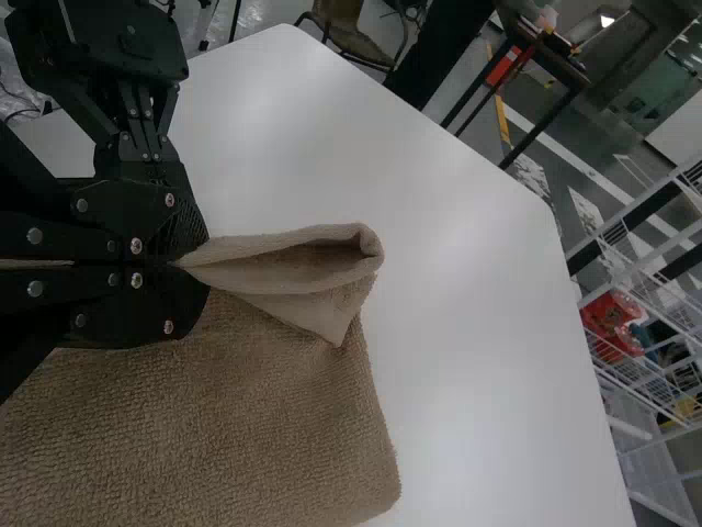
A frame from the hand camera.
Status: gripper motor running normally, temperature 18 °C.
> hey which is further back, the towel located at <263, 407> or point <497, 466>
Point <497, 466> is more distant.
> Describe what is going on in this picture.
A black robotic gripper is pinching the edge of a brown towel on a white table, and part of the cloth is folded over. In the background there is a chair, another table with dark legs, and a white wire rack holding some items.
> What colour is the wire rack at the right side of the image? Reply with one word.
White
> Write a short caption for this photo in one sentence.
A robot gripper grasps a piece of cloth on a tabletop.
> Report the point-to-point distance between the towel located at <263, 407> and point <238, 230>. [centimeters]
Looks like 16.1 centimeters.
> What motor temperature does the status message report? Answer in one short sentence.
The reported motor temperature is 18 °C.
